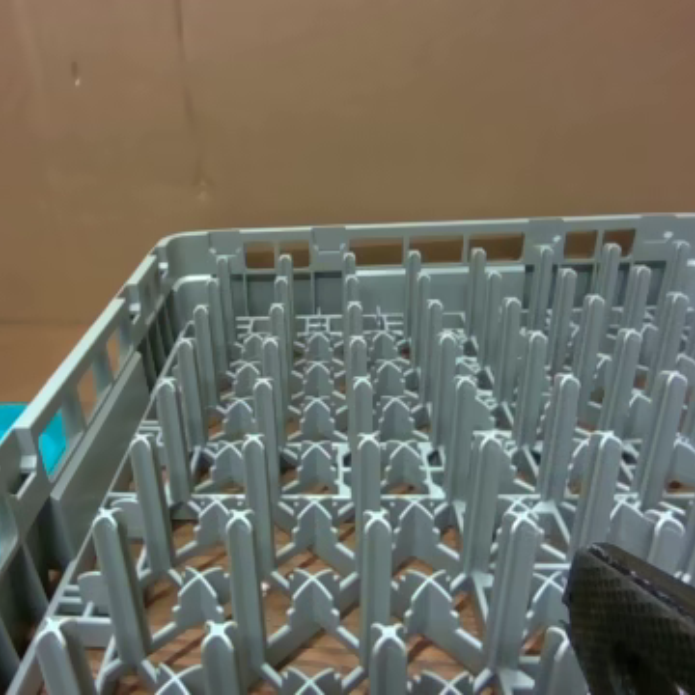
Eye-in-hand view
Measured at the fingertips, my distance to the grey dish rack at x=375, y=408 is thirty-seven centimetres.
